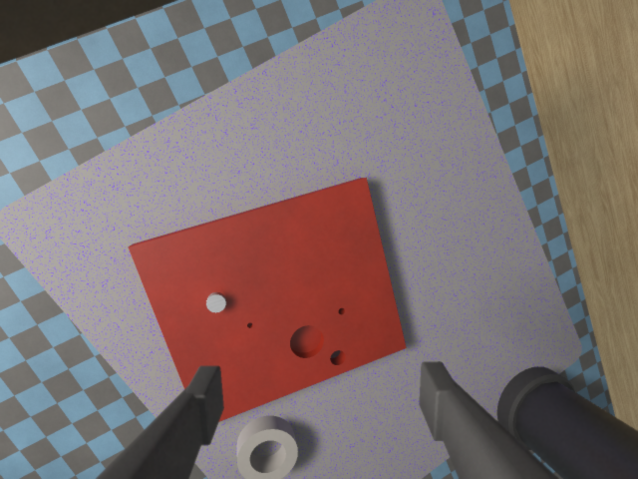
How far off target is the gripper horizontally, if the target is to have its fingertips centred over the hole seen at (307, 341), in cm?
8
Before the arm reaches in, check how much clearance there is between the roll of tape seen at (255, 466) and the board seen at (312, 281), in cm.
2
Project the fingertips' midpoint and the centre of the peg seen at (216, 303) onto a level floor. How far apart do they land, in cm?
5
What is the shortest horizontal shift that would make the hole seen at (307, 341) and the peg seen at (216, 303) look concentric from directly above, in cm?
9
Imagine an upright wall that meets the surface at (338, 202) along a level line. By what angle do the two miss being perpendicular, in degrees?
0
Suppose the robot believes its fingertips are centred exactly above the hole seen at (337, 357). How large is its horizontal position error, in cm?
11
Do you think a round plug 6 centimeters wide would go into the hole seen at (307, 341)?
No
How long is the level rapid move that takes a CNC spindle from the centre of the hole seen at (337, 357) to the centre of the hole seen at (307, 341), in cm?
3
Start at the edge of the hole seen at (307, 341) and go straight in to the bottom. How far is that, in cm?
1
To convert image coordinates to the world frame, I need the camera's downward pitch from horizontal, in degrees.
74
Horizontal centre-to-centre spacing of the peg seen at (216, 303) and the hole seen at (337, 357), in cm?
12
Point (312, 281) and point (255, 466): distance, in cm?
18
